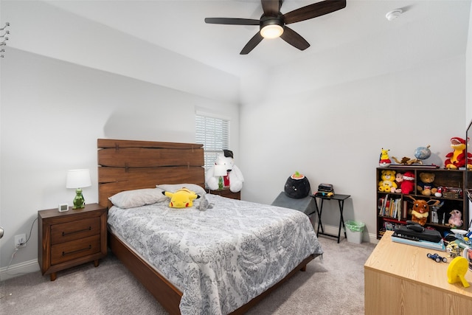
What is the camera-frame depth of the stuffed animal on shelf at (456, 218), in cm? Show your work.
Edge pixels: (455, 209), (455, 227)
Physical span across the view ≈ 20.2 cm
Span in the image = 227 - 209 = 18 px
Focal length ≈ 230 px
Distance from the camera = focal length × physical span / span in the image = 230 × 20.2 / 18 = 258.1 cm
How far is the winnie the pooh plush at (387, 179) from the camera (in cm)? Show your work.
Edge pixels: (387, 169), (387, 192)
Physical span across the view ≈ 30.2 cm
Span in the image = 192 - 169 = 23 px
Distance from the camera = focal length × physical span / span in the image = 230 × 30.2 / 23 = 302.0 cm
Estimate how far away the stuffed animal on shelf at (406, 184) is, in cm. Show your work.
Edge pixels: (407, 171), (407, 194)
Physical span across the view ≈ 29.3 cm
Span in the image = 194 - 171 = 23 px
Distance from the camera = focal length × physical span / span in the image = 230 × 29.3 / 23 = 293.0 cm
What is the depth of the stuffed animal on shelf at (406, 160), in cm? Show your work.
Edge pixels: (392, 159), (422, 162)
Physical span across the view ≈ 38.7 cm
Span in the image = √((422 - 392)² + (162 - 159)²) = 30 px
Distance from the camera = focal length × physical span / span in the image = 230 × 38.7 / 30 = 296.7 cm
